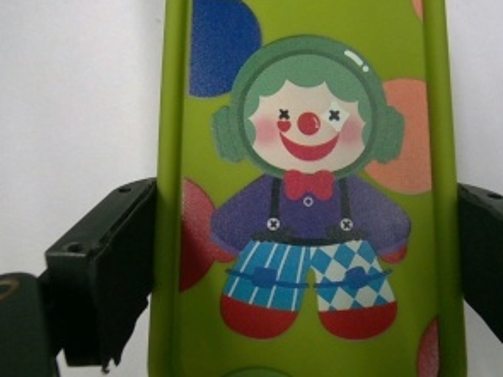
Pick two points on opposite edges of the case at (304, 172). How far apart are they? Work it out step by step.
Physical size ≈ 6.5 cm
Edge pixels: (159, 172), (452, 172)
Size in the image = 452 - 159 = 293 px
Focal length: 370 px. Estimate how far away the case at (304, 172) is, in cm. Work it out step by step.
Distance from the camera = focal length × physical size / size in the image = 370 × 6.5 / 293 = 8.2 cm
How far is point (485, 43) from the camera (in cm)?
15.4
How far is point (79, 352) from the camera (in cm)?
6.2
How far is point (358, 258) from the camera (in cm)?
7.8
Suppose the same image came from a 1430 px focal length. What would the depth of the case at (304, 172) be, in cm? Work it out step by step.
Distance from the camera = focal length × physical size / size in the image = 1430 × 6.5 / 293 = 31.7 cm
